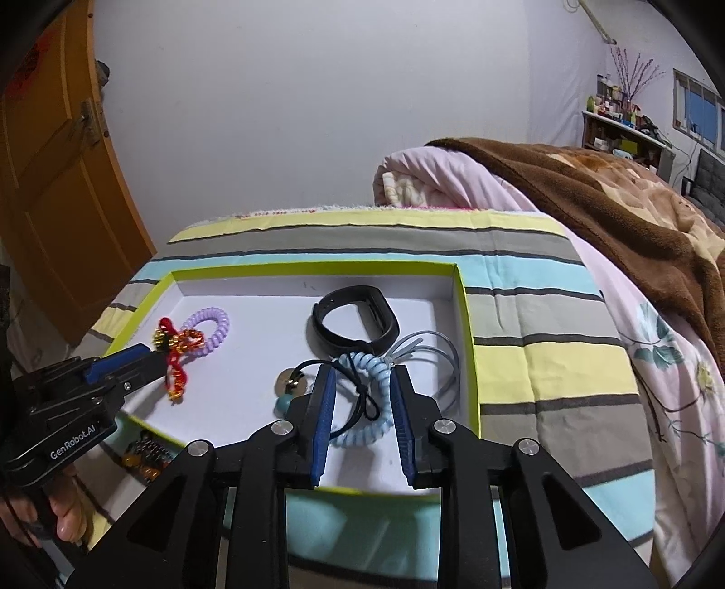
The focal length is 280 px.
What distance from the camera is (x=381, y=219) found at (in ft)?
1.032

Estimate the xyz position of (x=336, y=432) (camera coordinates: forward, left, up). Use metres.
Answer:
(0.136, 0.012, -0.067)

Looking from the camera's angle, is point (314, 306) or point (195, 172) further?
point (195, 172)

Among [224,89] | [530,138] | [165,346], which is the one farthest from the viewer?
[530,138]

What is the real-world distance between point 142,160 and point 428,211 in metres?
1.299

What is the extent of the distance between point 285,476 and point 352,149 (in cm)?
129.6

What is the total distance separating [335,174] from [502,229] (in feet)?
3.550

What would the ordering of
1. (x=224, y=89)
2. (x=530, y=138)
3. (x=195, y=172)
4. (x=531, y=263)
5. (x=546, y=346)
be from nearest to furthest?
(x=546, y=346) → (x=531, y=263) → (x=224, y=89) → (x=195, y=172) → (x=530, y=138)

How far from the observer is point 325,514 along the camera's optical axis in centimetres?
11.1

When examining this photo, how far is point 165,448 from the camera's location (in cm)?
13.0

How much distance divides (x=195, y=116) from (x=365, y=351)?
124.9 cm

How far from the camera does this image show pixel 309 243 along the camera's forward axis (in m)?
0.295

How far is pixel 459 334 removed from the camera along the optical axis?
16.7 centimetres

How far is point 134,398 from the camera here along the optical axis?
0.167m

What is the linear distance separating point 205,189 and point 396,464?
1.310 m

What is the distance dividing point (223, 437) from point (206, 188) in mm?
1244

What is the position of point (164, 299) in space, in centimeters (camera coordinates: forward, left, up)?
(23.6, 20.1, 0.5)

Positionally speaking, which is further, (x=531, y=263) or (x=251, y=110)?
(x=251, y=110)

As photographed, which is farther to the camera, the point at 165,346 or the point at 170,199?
the point at 170,199

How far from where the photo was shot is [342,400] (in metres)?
0.158

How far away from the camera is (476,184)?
41.7 cm

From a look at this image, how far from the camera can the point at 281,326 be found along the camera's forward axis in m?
0.208

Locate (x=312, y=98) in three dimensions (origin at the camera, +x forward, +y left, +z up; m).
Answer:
(0.920, 0.198, 0.862)
